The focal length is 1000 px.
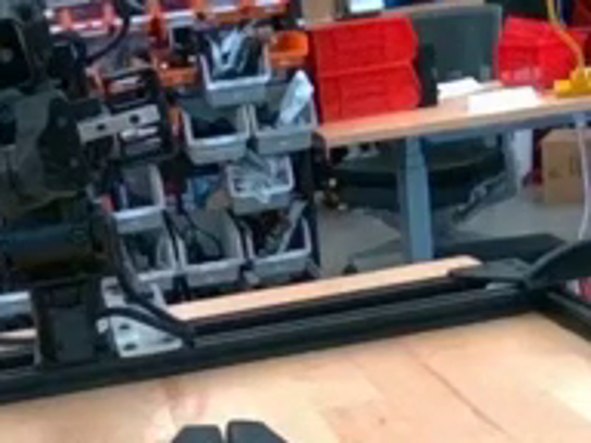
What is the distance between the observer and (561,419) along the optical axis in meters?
0.564

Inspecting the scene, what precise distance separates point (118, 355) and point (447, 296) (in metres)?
0.238

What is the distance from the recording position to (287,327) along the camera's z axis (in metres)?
0.714

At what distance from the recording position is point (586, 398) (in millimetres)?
588

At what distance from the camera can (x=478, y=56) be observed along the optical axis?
7.966 feet

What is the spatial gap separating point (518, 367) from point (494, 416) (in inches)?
2.74

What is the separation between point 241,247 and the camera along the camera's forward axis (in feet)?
6.439

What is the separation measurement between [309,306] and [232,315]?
5.7 cm

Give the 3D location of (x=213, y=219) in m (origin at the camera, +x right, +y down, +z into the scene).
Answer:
(-0.164, -0.001, 1.964)

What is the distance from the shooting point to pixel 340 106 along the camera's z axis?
2077 millimetres

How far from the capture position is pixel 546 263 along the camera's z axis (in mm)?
743

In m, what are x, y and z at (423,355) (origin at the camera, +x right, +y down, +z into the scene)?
(0.080, 0.088, 0.671)

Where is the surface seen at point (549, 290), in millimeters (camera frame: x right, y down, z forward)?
(172, 50, 733)

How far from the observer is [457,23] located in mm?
2467

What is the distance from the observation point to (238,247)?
6.432 feet
